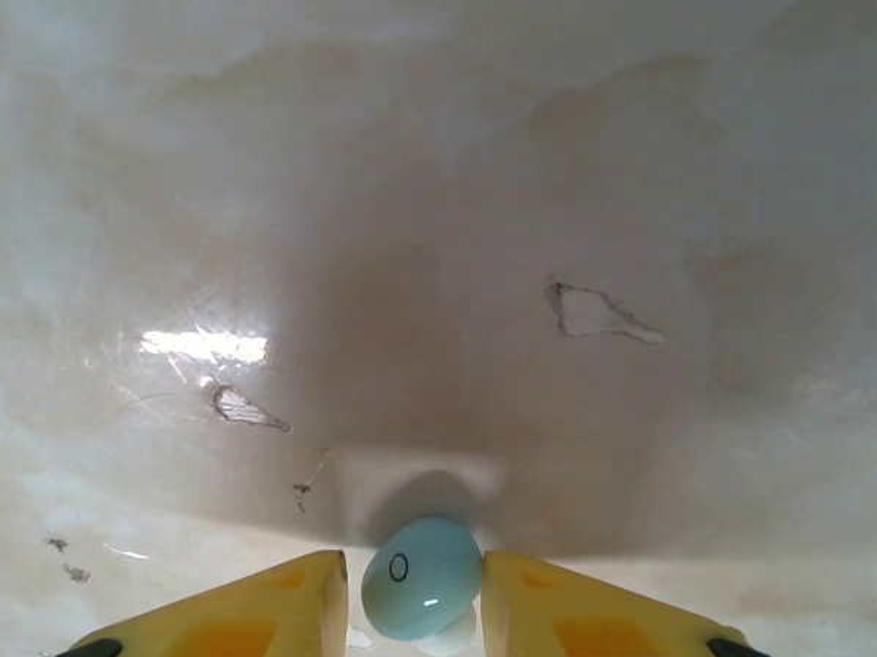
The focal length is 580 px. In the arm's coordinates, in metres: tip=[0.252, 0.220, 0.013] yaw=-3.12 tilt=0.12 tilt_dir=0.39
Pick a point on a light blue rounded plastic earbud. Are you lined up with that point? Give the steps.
Light blue rounded plastic earbud: pixel (422, 581)
Going straight down, the gripper lands at: (415, 578)
Error right in the picture ≈ 0.001 m
Error up in the picture ≈ 0.006 m
Picture right, in the arm's axes = (cos(yaw), sin(yaw)) = (cos(-3.12), sin(-3.12)) = (-1.000, -0.022)
Picture up, in the arm's axes = (-sin(yaw), cos(yaw)) = (0.022, -1.000)
Move = error right × picture right + error up × picture up = 0.001 × (-1.000, -0.022) + 0.006 × (0.022, -1.000) = (-0.001, -0.006) m
Target = tip + move = (0.252, 0.220) + (-0.001, -0.006) = (0.251, 0.214) m
Length of the move = √((-0.001)² + (-0.006)²) = 0.006 m
Lined up (within 0.02 m)? 0.006 < 0.02, so yes
